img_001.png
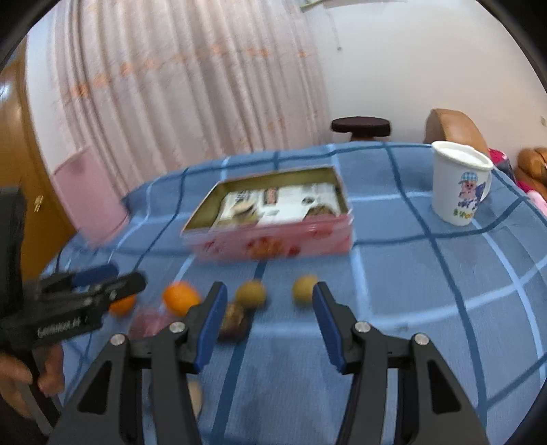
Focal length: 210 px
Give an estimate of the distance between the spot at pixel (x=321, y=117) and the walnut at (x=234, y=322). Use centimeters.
Around 248.4 cm.
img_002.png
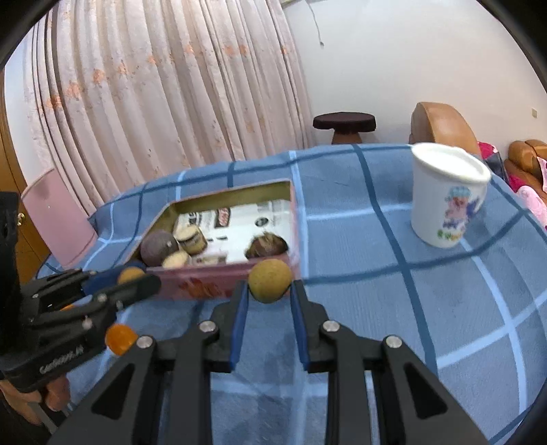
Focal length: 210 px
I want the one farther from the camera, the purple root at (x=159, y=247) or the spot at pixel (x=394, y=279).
The purple root at (x=159, y=247).
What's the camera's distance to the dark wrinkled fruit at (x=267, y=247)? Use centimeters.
Around 20.6 cm.
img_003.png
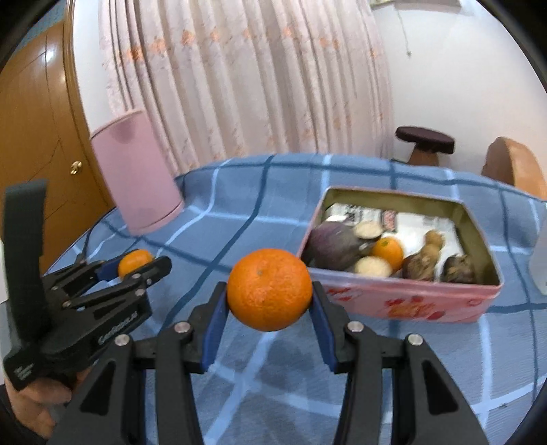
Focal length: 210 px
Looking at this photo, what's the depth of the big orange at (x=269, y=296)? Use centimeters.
Around 9.6 cm.
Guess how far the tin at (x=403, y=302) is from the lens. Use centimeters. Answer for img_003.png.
Around 13.3 cm.
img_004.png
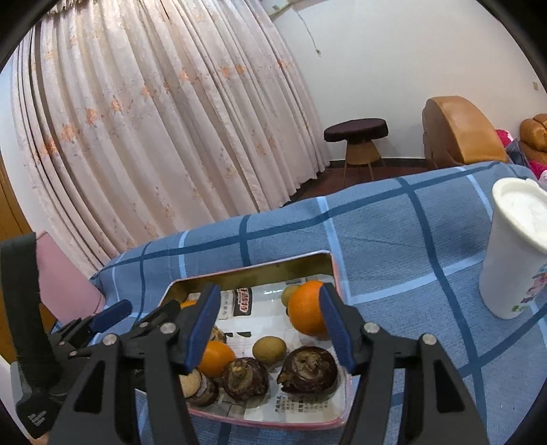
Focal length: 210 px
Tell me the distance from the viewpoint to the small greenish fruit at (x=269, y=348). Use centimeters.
Around 15.4 cm.
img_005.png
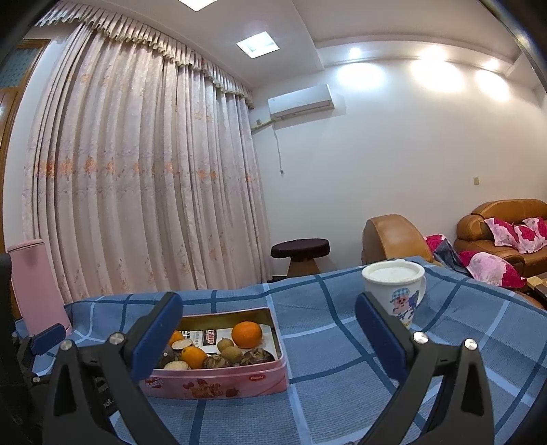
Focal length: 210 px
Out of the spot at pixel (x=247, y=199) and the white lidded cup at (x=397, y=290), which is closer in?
The white lidded cup at (x=397, y=290).
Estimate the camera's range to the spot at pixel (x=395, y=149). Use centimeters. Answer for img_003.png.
Around 202.3 cm.
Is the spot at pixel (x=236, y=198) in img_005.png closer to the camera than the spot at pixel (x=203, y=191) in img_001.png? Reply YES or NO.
NO.
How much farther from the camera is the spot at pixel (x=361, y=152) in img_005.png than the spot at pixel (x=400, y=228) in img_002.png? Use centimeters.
191.9 cm.
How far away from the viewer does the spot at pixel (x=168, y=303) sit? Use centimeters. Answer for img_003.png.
Around 21.1 cm.
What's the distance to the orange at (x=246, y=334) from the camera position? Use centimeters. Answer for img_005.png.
Around 28.1 cm.
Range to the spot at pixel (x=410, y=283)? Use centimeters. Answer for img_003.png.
Around 12.3 cm.
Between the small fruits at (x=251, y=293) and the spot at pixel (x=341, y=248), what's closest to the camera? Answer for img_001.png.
The small fruits at (x=251, y=293).
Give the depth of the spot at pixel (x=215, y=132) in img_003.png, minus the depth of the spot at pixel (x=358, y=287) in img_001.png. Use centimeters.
77.2 cm.
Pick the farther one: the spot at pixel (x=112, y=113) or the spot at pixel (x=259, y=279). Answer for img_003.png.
The spot at pixel (x=112, y=113).
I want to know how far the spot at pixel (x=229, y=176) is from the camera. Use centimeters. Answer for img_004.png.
Around 131.7 cm.
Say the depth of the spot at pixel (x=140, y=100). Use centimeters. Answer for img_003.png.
Around 65.8 cm.
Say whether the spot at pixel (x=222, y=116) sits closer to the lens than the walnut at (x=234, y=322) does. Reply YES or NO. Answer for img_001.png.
NO.
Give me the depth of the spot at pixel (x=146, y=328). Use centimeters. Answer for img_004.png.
Around 11.5 cm.
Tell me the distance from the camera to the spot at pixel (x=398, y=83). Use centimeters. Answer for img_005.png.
Around 172.4 cm.
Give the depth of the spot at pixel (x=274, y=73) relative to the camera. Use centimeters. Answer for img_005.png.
Around 218.4 cm.
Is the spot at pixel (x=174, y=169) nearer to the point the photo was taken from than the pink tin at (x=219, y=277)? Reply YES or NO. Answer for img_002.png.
NO.
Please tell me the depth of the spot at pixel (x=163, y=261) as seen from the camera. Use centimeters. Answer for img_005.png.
Around 132.6 cm.
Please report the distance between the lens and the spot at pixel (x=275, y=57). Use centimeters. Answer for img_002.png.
Around 149.7 cm.
